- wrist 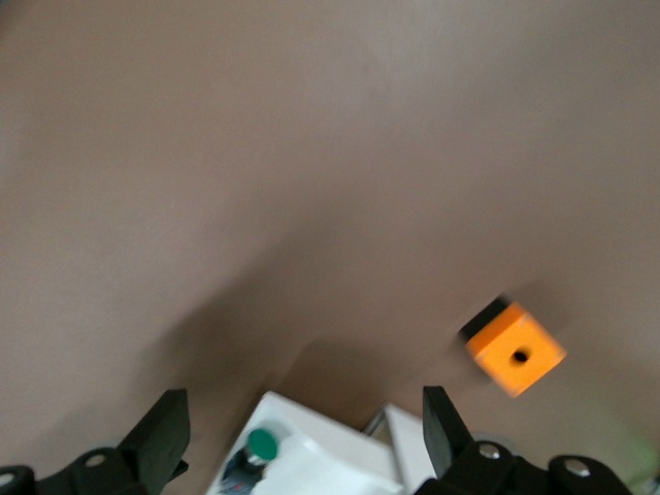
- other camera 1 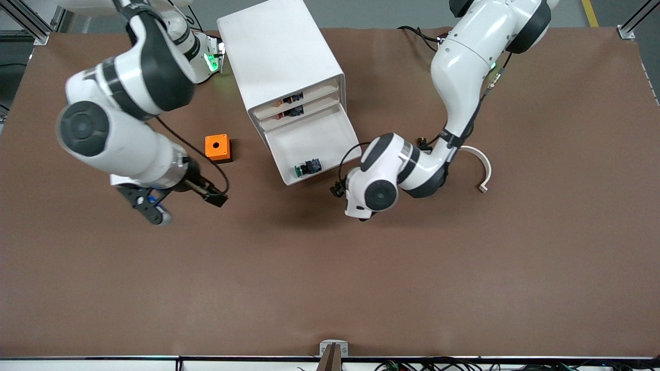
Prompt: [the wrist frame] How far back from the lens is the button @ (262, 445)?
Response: Around 0.467 m.

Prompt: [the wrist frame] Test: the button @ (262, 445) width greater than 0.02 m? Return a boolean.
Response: True

